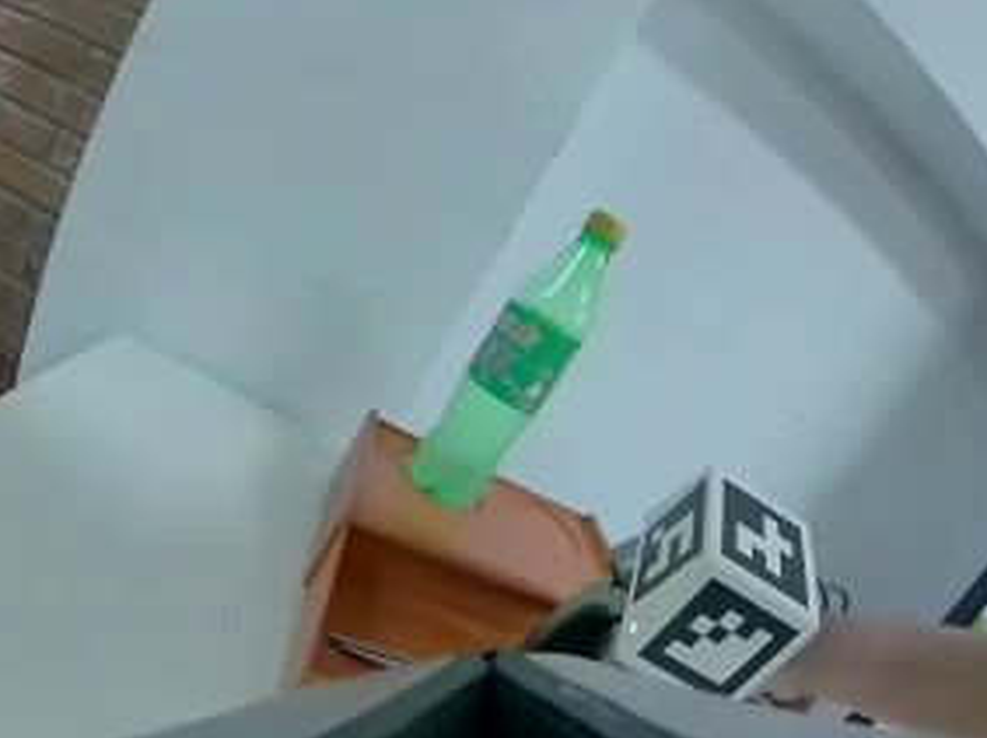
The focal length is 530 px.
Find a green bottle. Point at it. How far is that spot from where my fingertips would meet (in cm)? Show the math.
Where the fingertips would meet: pixel (512, 643), depth ≈ 11.0 cm
Green bottle: pixel (544, 327), depth ≈ 34.5 cm
Forward = object depth − fingertip depth = 34.5 − 11.0 = 23.5 cm
Right of the fingertips ≈ 3.7 cm
Down from the fingertips ≈ -10.3 cm
Distance = √(forward² + right² + down²) = √(23.5² + 3.7² + (-10.3)²) = 25.9 cm
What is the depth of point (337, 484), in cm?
40.5
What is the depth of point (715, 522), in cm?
20.7
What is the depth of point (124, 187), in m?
0.43
